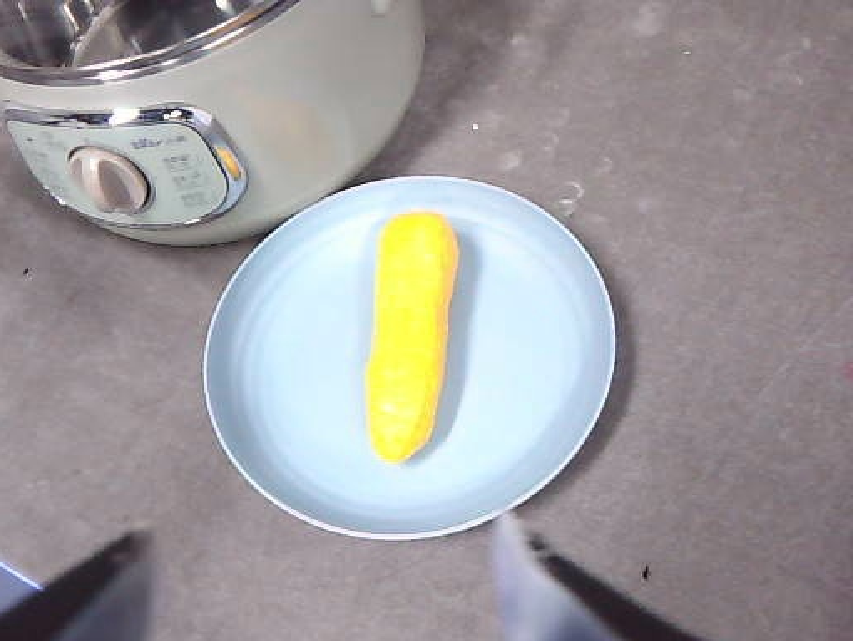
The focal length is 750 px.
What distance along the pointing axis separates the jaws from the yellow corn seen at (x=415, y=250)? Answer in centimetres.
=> 25.6 centimetres.
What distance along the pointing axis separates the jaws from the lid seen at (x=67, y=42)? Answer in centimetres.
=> 39.1 centimetres.
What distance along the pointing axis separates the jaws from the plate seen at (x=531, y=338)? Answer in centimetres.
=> 24.4 centimetres.
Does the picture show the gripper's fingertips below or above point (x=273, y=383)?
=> Below.
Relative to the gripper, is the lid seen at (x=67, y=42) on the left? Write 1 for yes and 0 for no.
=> 1
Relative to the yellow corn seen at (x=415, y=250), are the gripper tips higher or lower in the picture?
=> Lower.
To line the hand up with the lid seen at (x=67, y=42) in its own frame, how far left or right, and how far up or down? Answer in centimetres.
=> Left by 15.8 centimetres, up by 10.8 centimetres.
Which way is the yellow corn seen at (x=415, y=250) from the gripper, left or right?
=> Right.
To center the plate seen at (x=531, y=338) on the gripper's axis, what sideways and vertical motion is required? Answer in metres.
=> Right by 0.100 metres, down by 0.035 metres.
